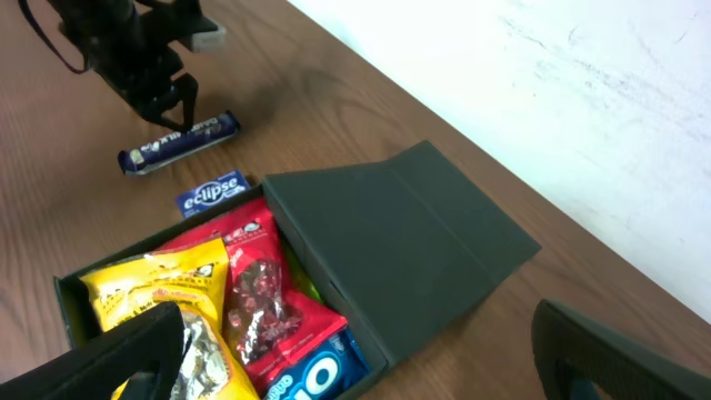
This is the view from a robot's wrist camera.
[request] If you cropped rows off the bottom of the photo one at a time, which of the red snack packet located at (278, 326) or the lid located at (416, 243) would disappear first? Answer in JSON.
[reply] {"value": "the red snack packet"}
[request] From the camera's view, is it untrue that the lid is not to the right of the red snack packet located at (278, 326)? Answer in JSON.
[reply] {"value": "yes"}
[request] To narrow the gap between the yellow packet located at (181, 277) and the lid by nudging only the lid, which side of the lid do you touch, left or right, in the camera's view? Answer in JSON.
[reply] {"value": "right"}
